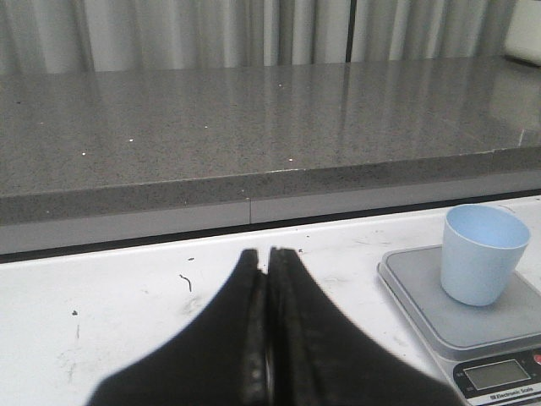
As seen in the frame, should the cup be carried up or down to reach the scale at column 485, row 348?
Down
Give the horizontal direction the cup has to move in to be centred in the image.
Left
hey, quick one: which side does the scale at column 485, row 348 need to scoot toward to be centred horizontally in the picture?
Left
